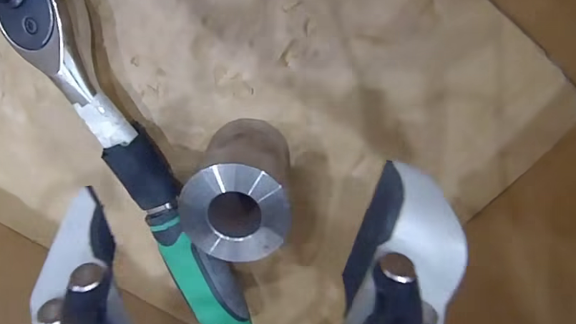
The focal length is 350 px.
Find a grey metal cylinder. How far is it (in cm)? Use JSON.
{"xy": [233, 206], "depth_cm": 12.6}
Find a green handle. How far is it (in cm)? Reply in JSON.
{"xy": [204, 280], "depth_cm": 17.0}
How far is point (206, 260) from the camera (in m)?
0.17
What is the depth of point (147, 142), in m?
0.15
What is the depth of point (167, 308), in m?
0.21
